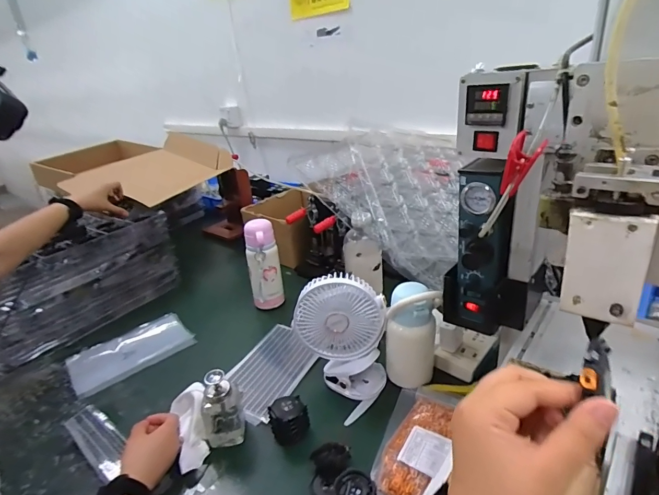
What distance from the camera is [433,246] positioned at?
78.0cm

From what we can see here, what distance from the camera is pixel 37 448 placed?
0.642 meters

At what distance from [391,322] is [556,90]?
1.336 ft

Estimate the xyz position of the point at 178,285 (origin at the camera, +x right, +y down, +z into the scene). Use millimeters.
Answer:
(-429, 108, 1121)

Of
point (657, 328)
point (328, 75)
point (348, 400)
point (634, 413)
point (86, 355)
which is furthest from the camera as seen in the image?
point (328, 75)

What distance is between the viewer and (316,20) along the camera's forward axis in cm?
131.3

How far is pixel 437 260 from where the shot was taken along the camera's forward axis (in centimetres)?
75.0

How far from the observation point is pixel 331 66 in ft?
4.356

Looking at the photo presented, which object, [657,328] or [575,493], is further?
[657,328]

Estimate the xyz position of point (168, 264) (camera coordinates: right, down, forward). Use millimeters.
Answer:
(-432, 47, 1060)

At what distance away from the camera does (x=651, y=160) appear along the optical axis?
33.0 centimetres

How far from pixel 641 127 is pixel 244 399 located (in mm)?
643

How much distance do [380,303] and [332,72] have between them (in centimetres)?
97.0

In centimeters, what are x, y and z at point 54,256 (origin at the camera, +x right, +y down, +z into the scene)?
(-62.2, 2.0, 88.8)

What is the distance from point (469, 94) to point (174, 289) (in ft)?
2.993

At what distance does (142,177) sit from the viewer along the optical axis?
3.784ft

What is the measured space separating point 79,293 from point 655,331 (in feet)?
3.614

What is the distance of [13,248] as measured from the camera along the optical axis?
763 millimetres

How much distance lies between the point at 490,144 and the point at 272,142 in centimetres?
139.2

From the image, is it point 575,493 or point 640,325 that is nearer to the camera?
point 575,493

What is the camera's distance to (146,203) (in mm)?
1145

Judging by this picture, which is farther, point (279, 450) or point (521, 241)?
point (279, 450)

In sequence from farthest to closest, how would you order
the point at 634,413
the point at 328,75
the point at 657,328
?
the point at 328,75 > the point at 657,328 > the point at 634,413
